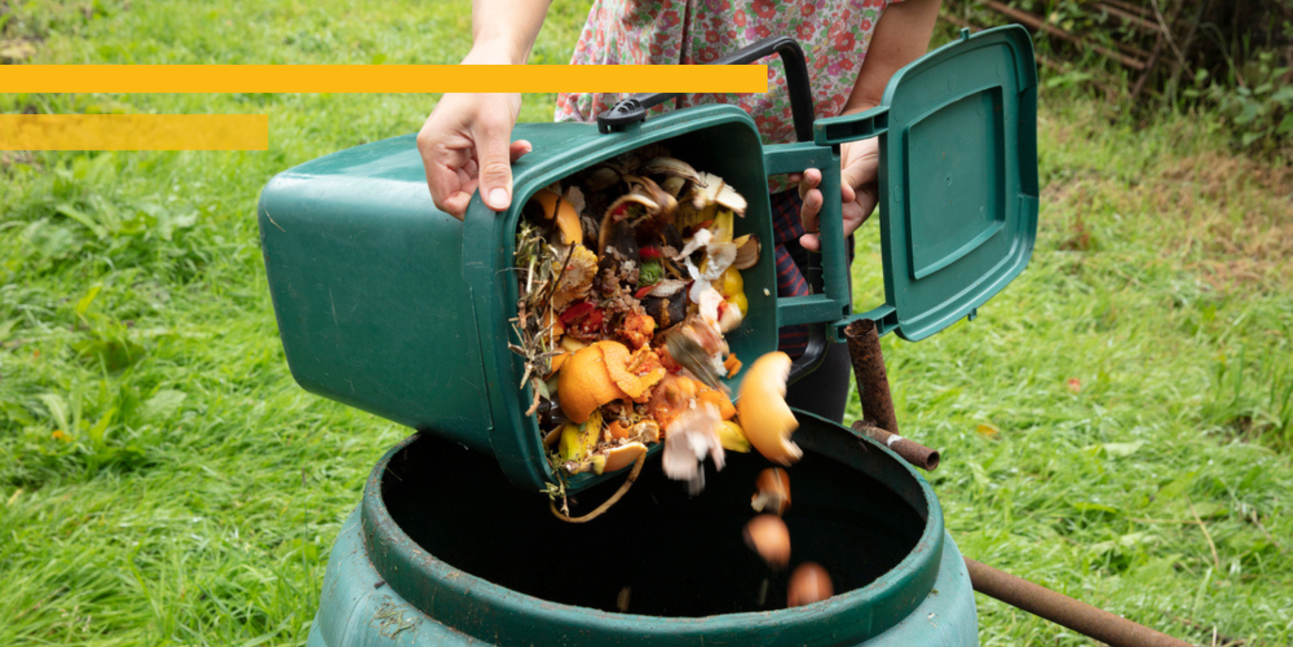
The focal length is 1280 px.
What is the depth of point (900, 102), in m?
1.151
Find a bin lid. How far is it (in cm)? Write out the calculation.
Position in the image: (952, 178)
Endpoints: (929, 335), (975, 35)
Apparent size = sqrt((975 - 929)^2 + (335 - 35)^2) = 304 px
Real size ≈ 30.0 cm
Depth = focal length * real size / apparent size = 1280 * 30.0 / 304 = 126.3 cm
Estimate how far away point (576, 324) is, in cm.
107.6
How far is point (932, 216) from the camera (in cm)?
123.9
